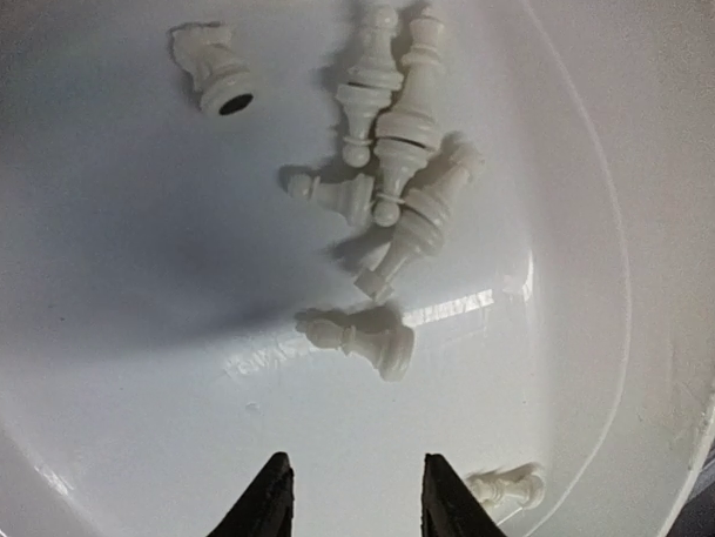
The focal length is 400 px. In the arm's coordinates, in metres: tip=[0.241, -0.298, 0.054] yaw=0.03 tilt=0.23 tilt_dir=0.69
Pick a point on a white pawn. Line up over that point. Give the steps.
White pawn: pixel (348, 197)
Where the gripper would land: (334, 378)
Error right in the picture: about 0.003 m
Error up in the picture: about 0.065 m
Picture right, in the arm's axes = (cos(yaw), sin(yaw)) = (cos(0.03), sin(0.03)) = (1.000, 0.030)
Picture up, in the arm's axes = (-sin(yaw), cos(yaw)) = (-0.030, 1.000)
Move = error right * picture right + error up * picture up = 0.003 * (1.000, 0.030) + 0.065 * (-0.030, 1.000) = (0.001, 0.065) m
Goal = tip + move = (0.241, -0.298) + (0.001, 0.065) = (0.242, -0.233) m
Length of the move = sqrt(0.001^2 + 0.065^2) = 0.065 m
Lined up before moving (within 0.02 m)? 0.065 >= 0.02, so no
